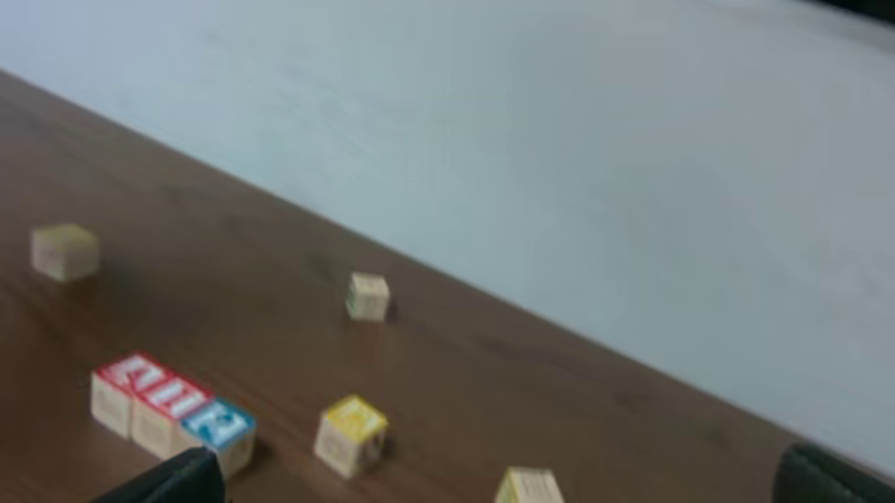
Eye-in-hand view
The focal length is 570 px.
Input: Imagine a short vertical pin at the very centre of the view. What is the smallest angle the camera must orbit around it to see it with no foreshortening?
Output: 22°
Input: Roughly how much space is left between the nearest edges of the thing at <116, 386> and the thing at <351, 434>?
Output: 9.0 cm
